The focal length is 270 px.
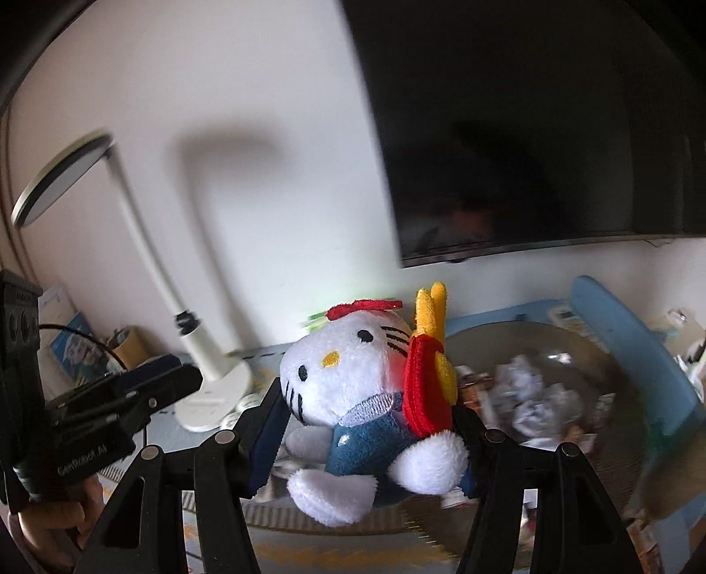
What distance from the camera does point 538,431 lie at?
0.186 meters

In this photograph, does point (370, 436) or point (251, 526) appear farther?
point (251, 526)

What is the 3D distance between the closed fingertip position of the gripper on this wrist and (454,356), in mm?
201

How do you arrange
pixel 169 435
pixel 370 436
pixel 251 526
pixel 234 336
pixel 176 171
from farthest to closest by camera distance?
pixel 234 336, pixel 169 435, pixel 176 171, pixel 251 526, pixel 370 436

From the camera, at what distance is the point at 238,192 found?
327mm

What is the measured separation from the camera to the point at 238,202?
335 millimetres

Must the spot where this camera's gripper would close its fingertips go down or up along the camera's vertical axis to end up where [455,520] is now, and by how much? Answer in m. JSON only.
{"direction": "down", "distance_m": 0.133}

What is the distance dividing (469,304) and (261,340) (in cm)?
36.7

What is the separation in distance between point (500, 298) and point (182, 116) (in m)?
0.579

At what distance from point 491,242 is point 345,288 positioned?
226 millimetres

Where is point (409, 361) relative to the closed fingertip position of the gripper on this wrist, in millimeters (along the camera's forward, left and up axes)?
(-46, -16, 21)

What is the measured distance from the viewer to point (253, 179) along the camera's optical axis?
1.046 ft

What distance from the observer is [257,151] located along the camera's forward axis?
0.296 m

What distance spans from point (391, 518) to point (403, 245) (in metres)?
0.273

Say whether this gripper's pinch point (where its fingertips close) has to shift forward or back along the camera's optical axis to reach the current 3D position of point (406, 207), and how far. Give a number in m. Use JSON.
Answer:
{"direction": "forward", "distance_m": 0.116}

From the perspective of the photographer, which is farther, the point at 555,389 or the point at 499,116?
the point at 555,389

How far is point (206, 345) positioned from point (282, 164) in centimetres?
29.4

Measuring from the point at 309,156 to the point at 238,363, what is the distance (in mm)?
349

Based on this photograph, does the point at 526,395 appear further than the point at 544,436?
Yes

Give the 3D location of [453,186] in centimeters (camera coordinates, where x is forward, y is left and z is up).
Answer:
(22.9, -9.3, 12.0)

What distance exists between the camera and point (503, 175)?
0.714 feet

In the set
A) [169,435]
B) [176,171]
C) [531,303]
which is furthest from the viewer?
[531,303]

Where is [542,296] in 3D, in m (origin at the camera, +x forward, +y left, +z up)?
(0.405, -0.333, 0.028)

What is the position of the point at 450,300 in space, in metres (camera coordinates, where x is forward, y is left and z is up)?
(0.419, -0.150, 0.019)

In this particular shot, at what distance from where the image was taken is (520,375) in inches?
9.84

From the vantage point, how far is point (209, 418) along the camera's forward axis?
1.118ft

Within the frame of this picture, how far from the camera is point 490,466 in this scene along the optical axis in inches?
2.53
